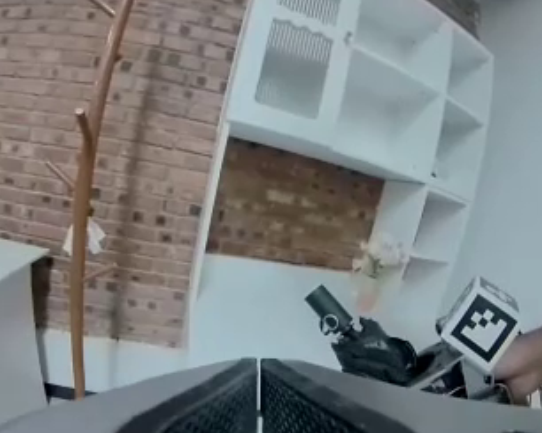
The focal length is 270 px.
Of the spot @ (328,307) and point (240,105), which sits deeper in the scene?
point (240,105)
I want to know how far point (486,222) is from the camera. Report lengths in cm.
approximately 115.5 centimeters
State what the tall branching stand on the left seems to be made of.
It seems to be made of wood.
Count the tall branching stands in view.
There is one tall branching stand.
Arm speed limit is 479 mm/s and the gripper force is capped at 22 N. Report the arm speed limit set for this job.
The arm speed limit is 479 mm/s.
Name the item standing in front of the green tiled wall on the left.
The wall is brick, not green tile; a coat stand is there.
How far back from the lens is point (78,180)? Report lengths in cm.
approximately 48.0 centimeters
